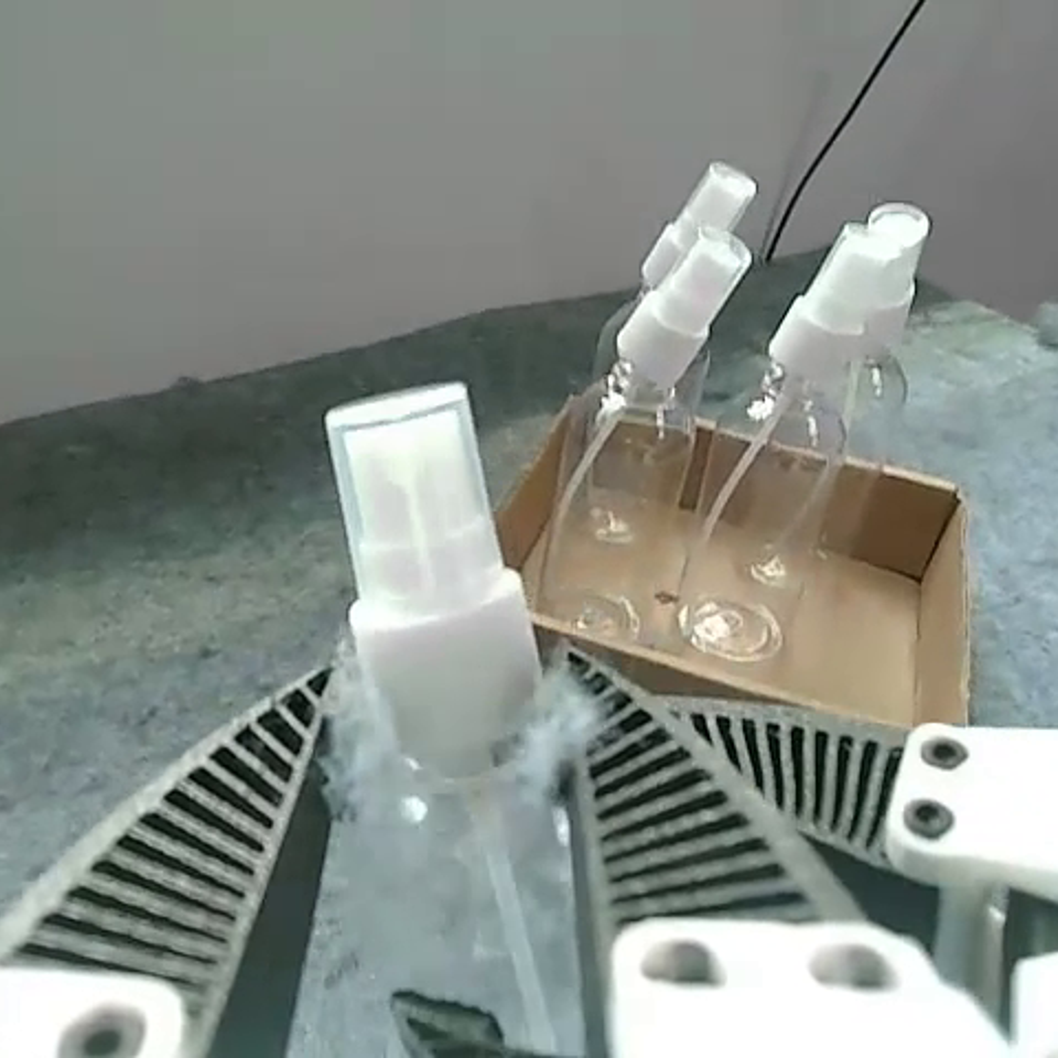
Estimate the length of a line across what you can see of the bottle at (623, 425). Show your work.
True size ~ 4.2 cm
Edges: (567, 412), (694, 442)
Size in the image = sqrt((694 - 567)**2 + (442 - 412)**2) = 130 px
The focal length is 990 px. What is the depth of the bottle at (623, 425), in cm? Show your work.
Depth = focal length * true size / size in the image = 990 * 4.2 / 130 = 32.0 cm
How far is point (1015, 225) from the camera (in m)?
0.80
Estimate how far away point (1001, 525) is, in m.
0.44
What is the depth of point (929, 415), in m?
0.52
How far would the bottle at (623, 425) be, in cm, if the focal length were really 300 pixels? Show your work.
Depth = focal length * true size / size in the image = 300 * 4.2 / 130 = 9.7 cm
